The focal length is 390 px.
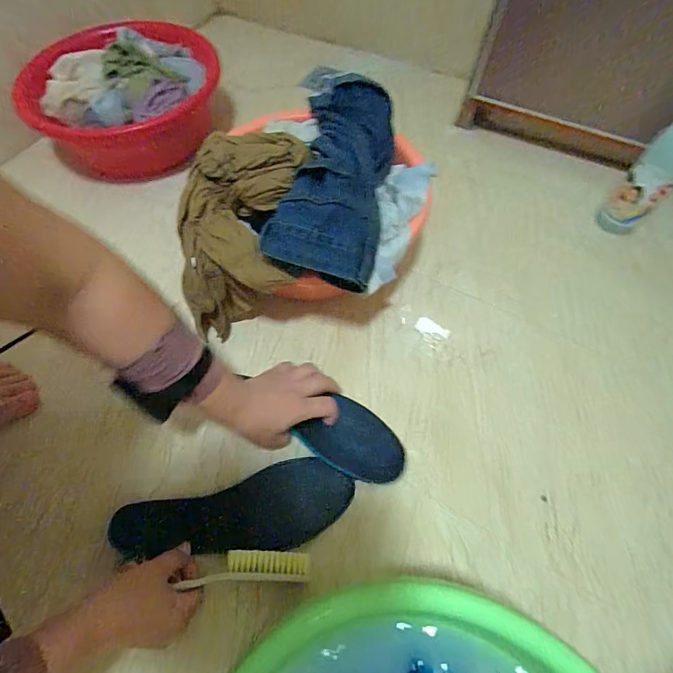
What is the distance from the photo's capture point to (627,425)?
0.541 m

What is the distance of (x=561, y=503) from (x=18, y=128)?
3.262 ft

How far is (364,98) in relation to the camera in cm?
55.2

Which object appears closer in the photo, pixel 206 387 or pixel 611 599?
pixel 206 387

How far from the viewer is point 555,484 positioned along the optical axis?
495 mm

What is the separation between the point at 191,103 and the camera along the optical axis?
647mm

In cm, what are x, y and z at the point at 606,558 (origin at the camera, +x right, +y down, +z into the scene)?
(29.0, 24.0, 45.3)

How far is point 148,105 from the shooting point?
642 millimetres

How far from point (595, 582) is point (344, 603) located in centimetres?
29.7

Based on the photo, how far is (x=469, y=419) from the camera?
1.749 ft

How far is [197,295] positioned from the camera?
1.665 ft

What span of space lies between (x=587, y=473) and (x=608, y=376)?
0.149 m

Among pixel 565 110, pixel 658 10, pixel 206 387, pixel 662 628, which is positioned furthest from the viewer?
pixel 565 110

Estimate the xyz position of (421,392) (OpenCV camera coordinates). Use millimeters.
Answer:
(114, 75, 544)

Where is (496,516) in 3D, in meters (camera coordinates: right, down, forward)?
(0.183, 0.207, 0.474)

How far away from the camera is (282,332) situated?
1.905ft

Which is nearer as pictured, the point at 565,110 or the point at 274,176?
the point at 274,176

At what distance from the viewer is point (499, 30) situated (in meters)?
0.667

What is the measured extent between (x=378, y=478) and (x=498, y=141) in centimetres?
70.3

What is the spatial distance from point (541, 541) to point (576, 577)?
4.3cm

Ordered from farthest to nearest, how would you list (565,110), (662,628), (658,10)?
1. (565,110)
2. (658,10)
3. (662,628)

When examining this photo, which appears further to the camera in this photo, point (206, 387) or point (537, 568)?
point (537, 568)

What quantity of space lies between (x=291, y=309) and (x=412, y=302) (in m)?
0.187
